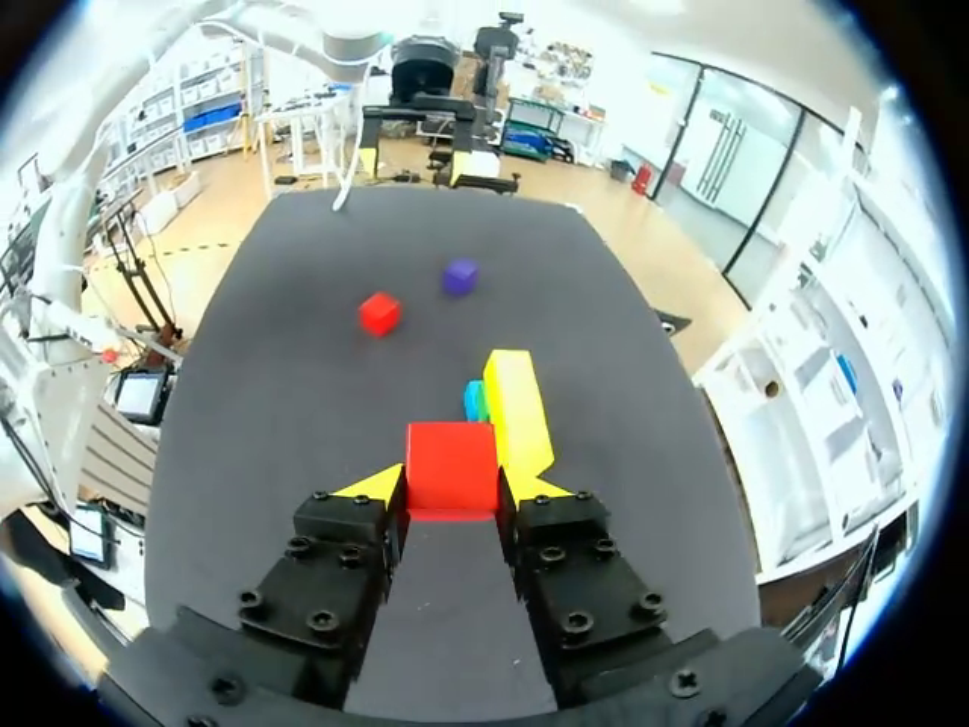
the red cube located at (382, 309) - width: 0.045 meters
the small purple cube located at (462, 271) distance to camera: 0.391 meters
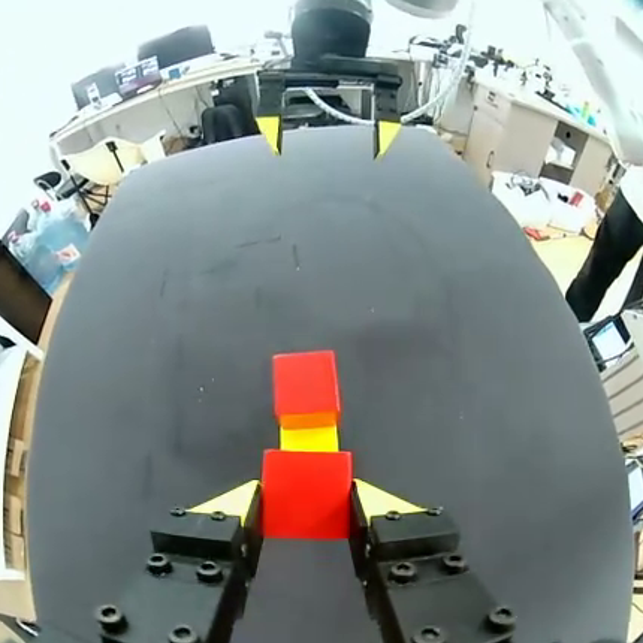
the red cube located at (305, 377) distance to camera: 0.151 meters
